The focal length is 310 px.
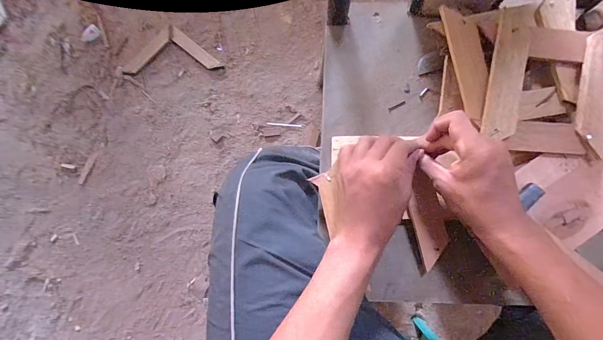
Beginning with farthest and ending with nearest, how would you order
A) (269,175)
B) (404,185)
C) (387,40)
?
(387,40)
(269,175)
(404,185)

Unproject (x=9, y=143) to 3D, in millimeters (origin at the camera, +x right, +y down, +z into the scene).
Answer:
(-794, -71, 846)

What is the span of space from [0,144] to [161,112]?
43.7cm

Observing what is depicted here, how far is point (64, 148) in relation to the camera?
0.850 meters

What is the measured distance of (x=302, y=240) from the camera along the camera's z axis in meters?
0.369

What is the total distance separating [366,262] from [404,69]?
0.934ft

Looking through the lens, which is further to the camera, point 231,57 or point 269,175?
point 231,57

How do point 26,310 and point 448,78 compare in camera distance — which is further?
point 26,310

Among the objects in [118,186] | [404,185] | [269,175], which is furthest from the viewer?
[118,186]

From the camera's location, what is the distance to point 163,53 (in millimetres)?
887

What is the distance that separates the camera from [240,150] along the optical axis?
0.874 metres

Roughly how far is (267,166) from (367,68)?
20.4 centimetres

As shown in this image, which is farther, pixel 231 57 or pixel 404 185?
pixel 231 57

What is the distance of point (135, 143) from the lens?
86.6cm

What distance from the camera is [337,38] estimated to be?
457 mm

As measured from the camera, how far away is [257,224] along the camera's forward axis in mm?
367

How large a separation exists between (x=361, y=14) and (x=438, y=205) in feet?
0.973

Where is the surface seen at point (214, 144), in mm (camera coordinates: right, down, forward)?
(-245, -71, 879)

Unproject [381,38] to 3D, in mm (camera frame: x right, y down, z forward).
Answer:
(116, -192, 454)

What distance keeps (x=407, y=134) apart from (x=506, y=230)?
181 millimetres

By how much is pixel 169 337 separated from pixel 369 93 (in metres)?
0.846

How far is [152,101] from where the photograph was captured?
0.887 meters

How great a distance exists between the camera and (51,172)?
843 mm
